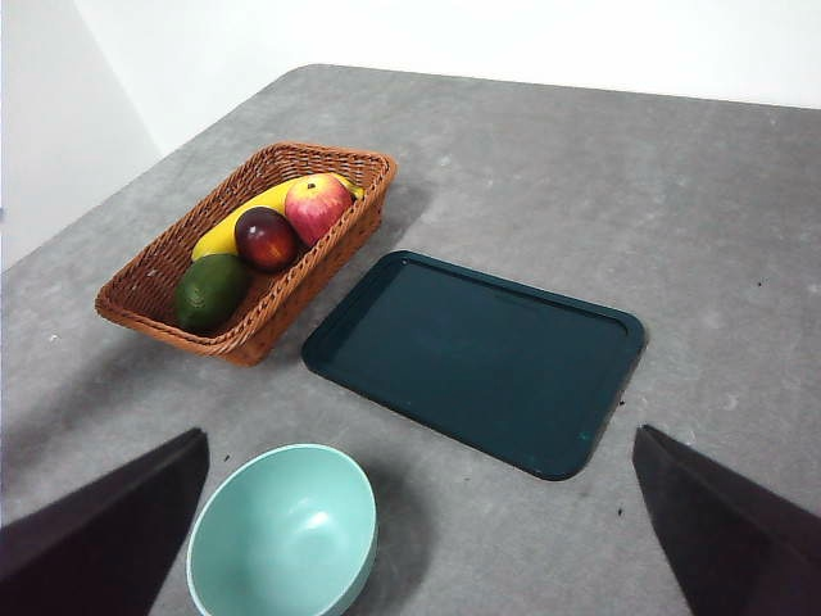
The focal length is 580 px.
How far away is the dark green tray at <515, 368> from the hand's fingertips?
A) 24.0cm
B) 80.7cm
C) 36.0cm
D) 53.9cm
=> C) 36.0cm
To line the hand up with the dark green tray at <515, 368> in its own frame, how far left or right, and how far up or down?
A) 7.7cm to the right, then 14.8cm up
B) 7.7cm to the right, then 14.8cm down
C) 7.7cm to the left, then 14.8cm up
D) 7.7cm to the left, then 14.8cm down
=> B) 7.7cm to the right, then 14.8cm down
